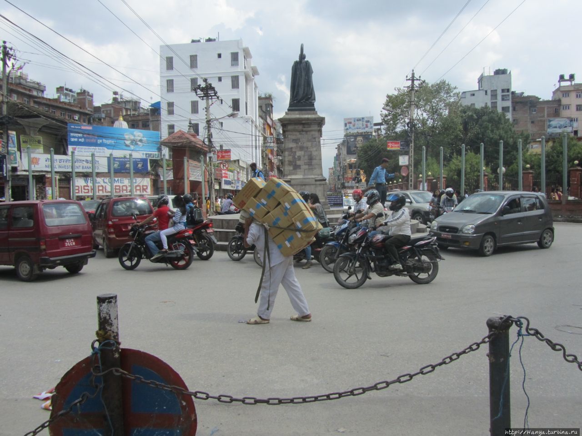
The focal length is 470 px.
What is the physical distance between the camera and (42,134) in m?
37.1

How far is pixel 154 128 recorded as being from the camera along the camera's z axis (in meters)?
72.2

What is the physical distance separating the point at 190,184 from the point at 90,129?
33.9 feet

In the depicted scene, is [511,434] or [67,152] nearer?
[511,434]

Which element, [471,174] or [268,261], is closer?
[268,261]

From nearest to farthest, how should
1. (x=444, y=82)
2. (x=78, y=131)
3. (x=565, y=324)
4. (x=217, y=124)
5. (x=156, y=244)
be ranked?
(x=565, y=324) → (x=156, y=244) → (x=78, y=131) → (x=444, y=82) → (x=217, y=124)

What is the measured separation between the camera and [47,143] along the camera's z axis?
125 feet

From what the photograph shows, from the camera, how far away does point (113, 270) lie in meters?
11.5

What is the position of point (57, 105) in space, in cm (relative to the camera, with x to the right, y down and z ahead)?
(-2673, -1289, 5394)

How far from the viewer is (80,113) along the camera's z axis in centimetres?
5791

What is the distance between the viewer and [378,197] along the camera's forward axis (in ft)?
31.9

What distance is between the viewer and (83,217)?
10.7 metres

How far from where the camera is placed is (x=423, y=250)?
8.91 m

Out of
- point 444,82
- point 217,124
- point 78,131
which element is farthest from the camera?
point 217,124

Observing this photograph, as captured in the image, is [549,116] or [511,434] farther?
[549,116]

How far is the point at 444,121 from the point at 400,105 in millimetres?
5525

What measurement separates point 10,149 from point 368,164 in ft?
174

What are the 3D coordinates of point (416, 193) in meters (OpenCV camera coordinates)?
(5.94, -1.15, 22.25)

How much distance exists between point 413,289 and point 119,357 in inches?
263

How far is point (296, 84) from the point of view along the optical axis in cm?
1895

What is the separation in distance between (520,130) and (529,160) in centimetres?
3292

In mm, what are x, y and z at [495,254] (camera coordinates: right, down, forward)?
(5694, 1017, 13094)

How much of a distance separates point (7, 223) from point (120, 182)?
25462mm
